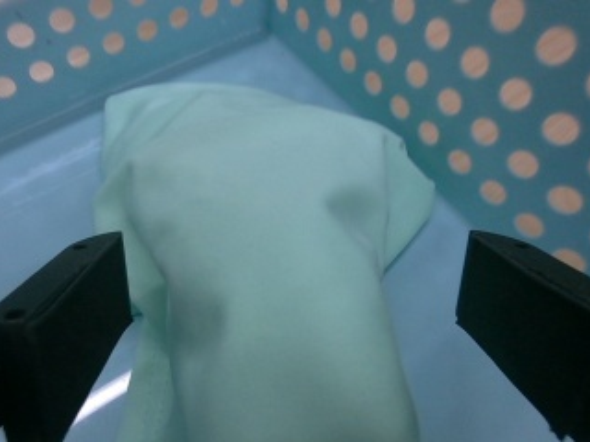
nearer the camera, the spot at pixel [10, 271] or the spot at pixel [259, 127]	spot at pixel [259, 127]
camera range to the spot at pixel [21, 234] (m)	0.14
distance camera to the spot at pixel [129, 58] (m)	0.16
